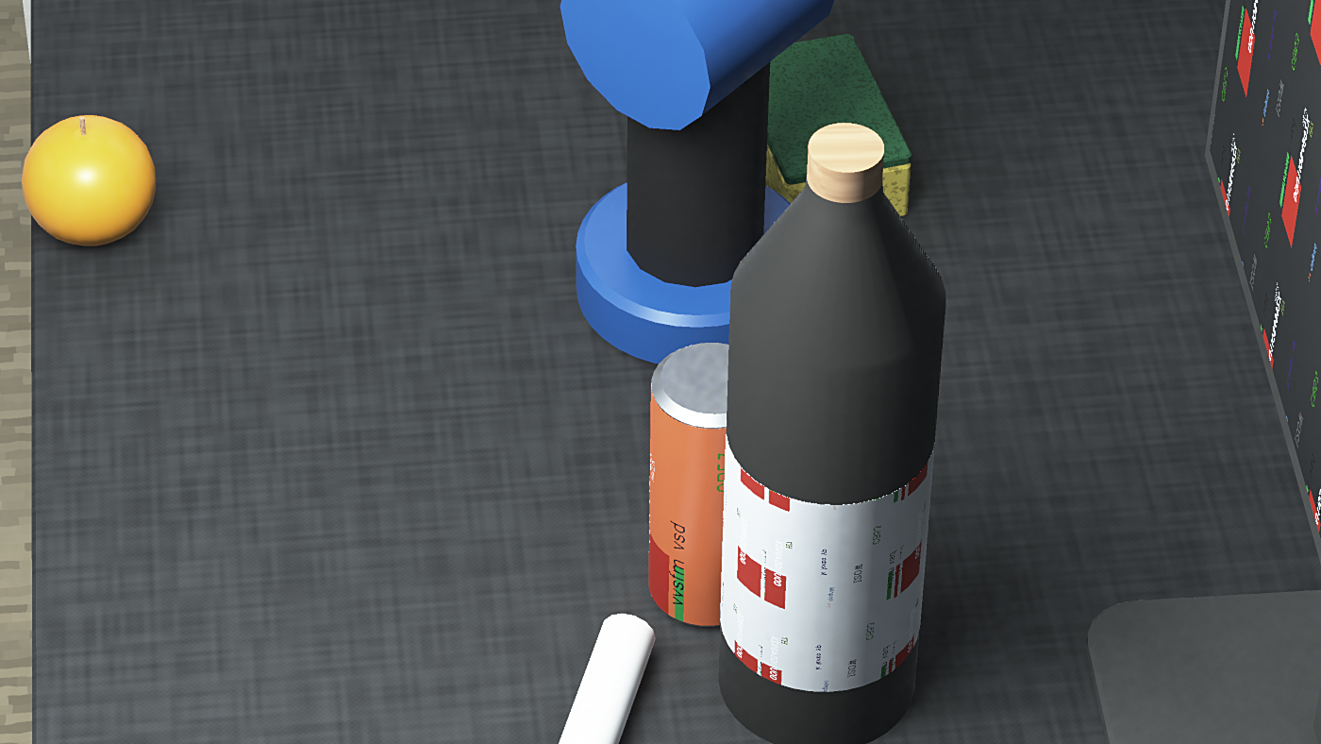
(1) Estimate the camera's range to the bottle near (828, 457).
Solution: Maybe 5.4 feet.
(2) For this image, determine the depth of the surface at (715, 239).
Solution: 6.3 feet or so.
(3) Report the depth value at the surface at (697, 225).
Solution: 6.2 feet, roughly.
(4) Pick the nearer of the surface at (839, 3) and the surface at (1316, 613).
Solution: The surface at (1316, 613).
